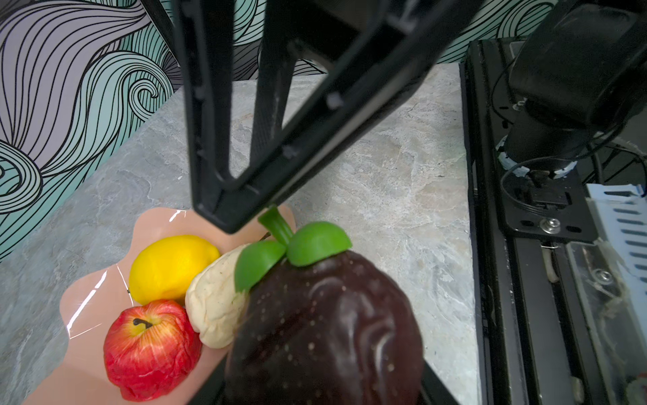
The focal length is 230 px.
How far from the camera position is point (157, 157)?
0.468m

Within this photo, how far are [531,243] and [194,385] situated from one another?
342mm

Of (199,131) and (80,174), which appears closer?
(199,131)

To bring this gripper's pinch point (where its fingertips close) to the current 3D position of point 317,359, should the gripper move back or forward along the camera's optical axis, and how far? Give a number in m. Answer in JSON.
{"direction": "back", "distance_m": 0.044}

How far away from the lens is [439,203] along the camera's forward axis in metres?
0.269

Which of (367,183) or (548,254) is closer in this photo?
(548,254)

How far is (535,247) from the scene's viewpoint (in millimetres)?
218

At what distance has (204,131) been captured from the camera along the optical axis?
0.062 meters

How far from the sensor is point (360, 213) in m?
0.285

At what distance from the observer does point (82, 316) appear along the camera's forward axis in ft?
0.733

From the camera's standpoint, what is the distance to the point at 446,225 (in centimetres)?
25.2

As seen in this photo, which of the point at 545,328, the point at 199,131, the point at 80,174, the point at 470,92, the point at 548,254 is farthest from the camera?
the point at 80,174

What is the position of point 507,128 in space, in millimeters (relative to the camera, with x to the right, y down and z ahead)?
(250, -98, 299)

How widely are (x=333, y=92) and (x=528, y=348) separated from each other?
24.8cm

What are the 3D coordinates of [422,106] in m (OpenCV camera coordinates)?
(0.172, -0.157, 0.376)

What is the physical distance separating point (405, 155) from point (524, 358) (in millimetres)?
234

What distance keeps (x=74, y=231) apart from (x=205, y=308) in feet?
1.284

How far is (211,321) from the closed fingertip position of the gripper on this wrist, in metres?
0.134

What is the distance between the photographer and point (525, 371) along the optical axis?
176mm

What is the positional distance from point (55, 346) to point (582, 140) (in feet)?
1.968

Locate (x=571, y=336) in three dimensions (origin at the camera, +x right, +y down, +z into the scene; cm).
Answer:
(20.1, 9.5, 17.9)

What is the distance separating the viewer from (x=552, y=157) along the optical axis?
8.59 inches

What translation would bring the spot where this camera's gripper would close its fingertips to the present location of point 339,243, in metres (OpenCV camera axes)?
(0.007, -0.041, -0.029)

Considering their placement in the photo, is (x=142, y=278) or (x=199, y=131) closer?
(x=199, y=131)

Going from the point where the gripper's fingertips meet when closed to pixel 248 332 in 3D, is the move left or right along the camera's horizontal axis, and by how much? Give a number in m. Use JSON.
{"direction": "left", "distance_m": 0.017}

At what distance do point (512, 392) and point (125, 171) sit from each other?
0.648 metres

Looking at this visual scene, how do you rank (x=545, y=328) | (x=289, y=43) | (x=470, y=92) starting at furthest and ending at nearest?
(x=470, y=92)
(x=545, y=328)
(x=289, y=43)
